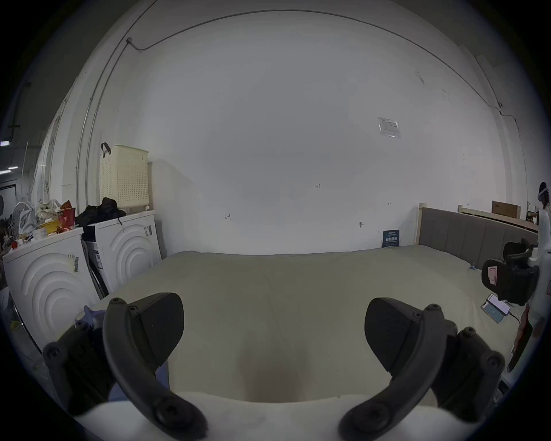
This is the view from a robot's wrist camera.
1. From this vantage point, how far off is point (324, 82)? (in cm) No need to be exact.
Roughly 94 cm.
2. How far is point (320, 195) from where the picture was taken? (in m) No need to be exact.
Roughly 1.09 m.
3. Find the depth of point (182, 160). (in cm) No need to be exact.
Roughly 108 cm.
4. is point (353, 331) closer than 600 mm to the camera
Yes.
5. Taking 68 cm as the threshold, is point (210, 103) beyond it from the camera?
Yes.
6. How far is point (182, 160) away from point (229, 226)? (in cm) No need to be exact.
Roughly 65 cm.
